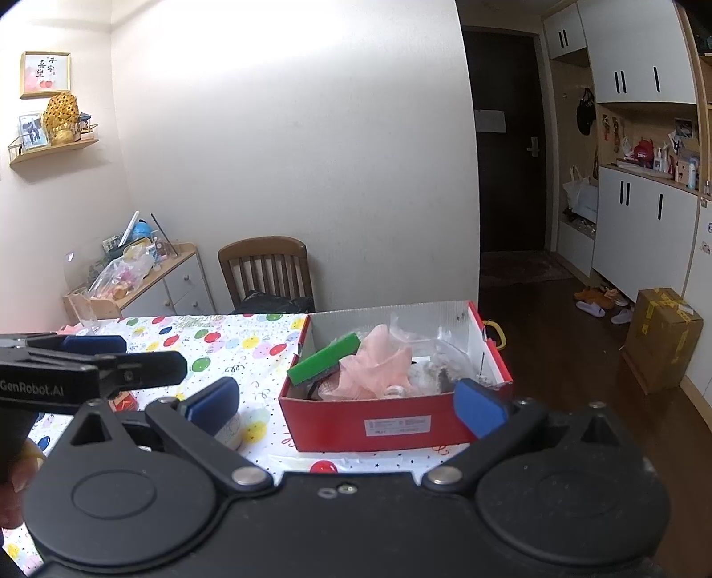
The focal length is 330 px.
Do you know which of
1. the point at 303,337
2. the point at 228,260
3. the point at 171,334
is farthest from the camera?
the point at 228,260

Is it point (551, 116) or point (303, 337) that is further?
point (551, 116)

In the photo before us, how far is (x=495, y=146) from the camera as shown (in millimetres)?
2477

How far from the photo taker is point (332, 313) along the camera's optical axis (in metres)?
0.561

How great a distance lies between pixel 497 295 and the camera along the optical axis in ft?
7.474

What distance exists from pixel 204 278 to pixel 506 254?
2.568m

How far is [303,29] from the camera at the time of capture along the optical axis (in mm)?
988

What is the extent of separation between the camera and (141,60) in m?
1.037

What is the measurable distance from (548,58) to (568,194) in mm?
1264

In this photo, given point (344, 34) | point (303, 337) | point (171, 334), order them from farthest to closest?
point (344, 34)
point (171, 334)
point (303, 337)

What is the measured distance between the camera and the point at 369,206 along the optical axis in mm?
1319

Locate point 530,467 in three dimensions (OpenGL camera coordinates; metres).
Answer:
(0.036, -0.033, -0.053)

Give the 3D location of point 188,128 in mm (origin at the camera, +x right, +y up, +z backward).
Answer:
(-713, 783, -1210)

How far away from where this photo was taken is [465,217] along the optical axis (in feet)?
4.246

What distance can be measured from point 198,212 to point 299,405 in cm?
131.7

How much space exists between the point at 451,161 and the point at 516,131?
187.5cm

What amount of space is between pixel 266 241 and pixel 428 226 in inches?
27.17

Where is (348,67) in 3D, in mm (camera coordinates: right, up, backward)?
(2, 925, -1062)

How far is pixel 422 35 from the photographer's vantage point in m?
0.960

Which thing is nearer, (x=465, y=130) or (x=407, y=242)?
(x=465, y=130)

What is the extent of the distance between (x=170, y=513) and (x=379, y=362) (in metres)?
0.361

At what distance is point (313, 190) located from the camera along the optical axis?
1.312 metres
